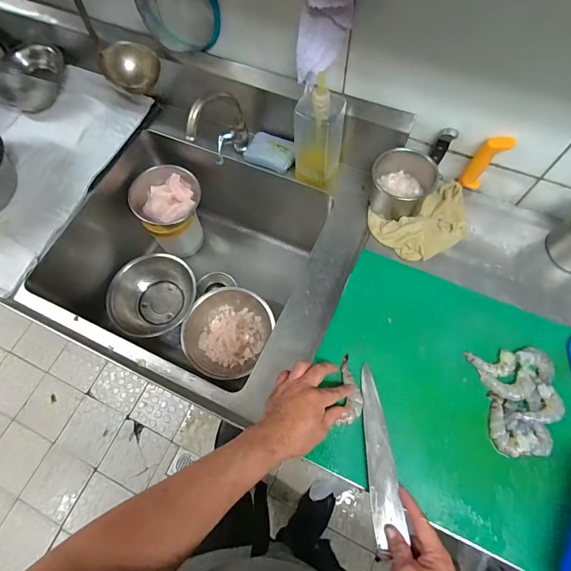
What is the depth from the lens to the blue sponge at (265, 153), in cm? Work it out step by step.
Opposite edges: (248, 144), (294, 160)
Physical size across the line of sight ≈ 11.2 cm
Size in pixels = √((294 - 248)² + (160 - 144)²) = 49 px
Focal length ≈ 370 px
Depth = focal length · physical size / size in pixels = 370 · 11.2 / 49 = 84.6 cm
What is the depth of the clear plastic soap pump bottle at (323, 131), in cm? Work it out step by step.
Opposite edges: (324, 72), (311, 186)
Physical size across the line of sight ≈ 22.7 cm
Size in pixels = √((324 - 311)² + (186 - 72)²) = 115 px
Depth = focal length · physical size / size in pixels = 370 · 22.7 / 115 = 73.0 cm
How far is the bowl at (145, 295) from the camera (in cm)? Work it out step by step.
Opposite edges: (105, 296), (195, 296)
Physical size across the line of sight ≈ 25.5 cm
Size in pixels = 195 - 105 = 90 px
Depth = focal length · physical size / size in pixels = 370 · 25.5 / 90 = 104.8 cm
